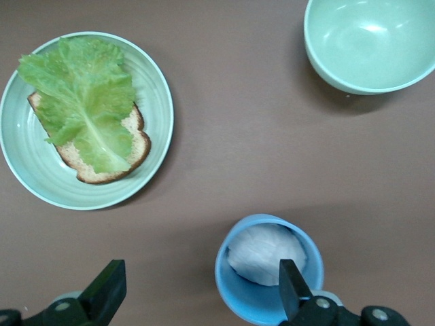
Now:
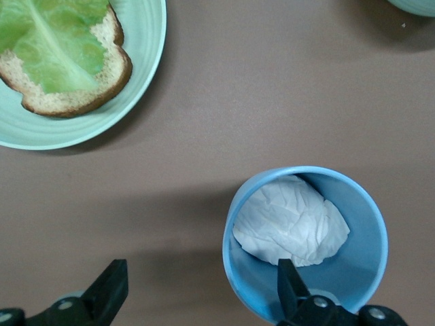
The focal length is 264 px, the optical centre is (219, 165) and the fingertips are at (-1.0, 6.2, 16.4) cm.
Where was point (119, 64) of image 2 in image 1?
[142, 144]
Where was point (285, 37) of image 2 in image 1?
[260, 110]
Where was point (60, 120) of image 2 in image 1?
[102, 185]
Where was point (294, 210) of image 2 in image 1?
[272, 243]
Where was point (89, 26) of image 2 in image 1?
[120, 120]
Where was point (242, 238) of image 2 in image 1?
[235, 266]
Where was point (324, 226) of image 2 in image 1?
[293, 254]
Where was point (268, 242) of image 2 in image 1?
[255, 268]
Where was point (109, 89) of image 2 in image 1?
[135, 162]
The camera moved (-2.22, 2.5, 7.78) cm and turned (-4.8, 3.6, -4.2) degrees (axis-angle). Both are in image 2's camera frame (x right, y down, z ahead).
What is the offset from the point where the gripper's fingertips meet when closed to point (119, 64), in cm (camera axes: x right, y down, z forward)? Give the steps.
In image 1: (142, 144)
Lens distortion: small
Without the rotation = (142, 144) rotated by (4.8, -3.6, 4.2) degrees = (125, 114)
Parallax in y = 114 - 64 = 50 px
Pixels from centre = 114 - 165 = -51 px
Depth = (focal length * move down - pixels from centre * move ahead) / parallax = (264 * 2.5 - (-51) * 7.78) / 50 = (660 - (-396.78)) / 50 = 1056.78 / 50 = 21.1 cm
Right of the camera = (x - centre x) * depth / focal length = (119 - 219) * 21.1 / 264 = -8.0 cm
Down from the camera = (y - centre y) * depth / focal length = (64 - 165) * 21.1 / 264 = -8.1 cm
From the fingertips = (right, down, depth) - fingertips = (-8.0, -8.1, 21.1) - (-1.0, 6.2, 16.4) = (-7.0, -14.3, 4.7) cm
Is that point where the fingertips would close? no
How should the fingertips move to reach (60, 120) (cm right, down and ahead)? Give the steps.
In image 1: (102, 185)
Lens distortion: small
Without the rotation = (102, 185) rotated by (4.8, -3.6, 4.2) degrees = (81, 154)
Parallax in y = 154 - 120 = 34 px
Pixels from centre = 154 - 165 = -11 px
Depth = (focal length * move down - pixels from centre * move ahead) / parallax = (264 * 2.5 - (-11) * 7.78) / 34 = (660 - (-85.58)) / 34 = 745.58 / 34 = 21.9 cm
Right of the camera ≈ -13.4 cm
Down from the camera ≈ -3.8 cm
From the fingertips = (right, down, depth) - fingertips = (-13.4, -3.8, 21.9) - (-1.0, 6.2, 16.4) = (-12.4, -10.0, 5.5) cm
Is that point where the fingertips would close? no
